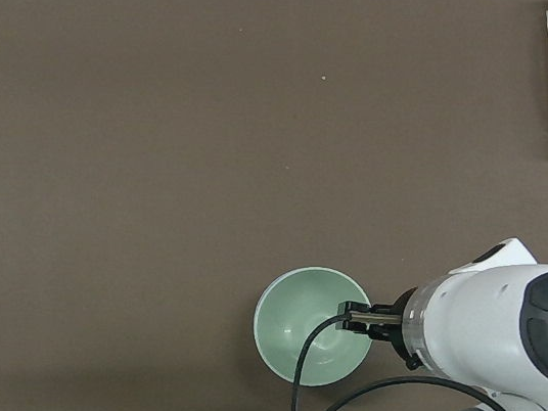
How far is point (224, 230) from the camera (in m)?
0.870
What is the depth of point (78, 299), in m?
0.853
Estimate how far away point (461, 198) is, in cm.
87.3
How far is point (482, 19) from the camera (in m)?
0.891
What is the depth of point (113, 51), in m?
0.890
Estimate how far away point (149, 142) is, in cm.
87.9
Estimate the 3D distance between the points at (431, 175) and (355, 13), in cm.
23.0
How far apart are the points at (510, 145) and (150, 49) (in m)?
0.470
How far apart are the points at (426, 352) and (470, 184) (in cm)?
39.7
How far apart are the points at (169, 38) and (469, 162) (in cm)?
41.1
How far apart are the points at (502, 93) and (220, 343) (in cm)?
47.2
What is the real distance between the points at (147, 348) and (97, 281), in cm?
10.2
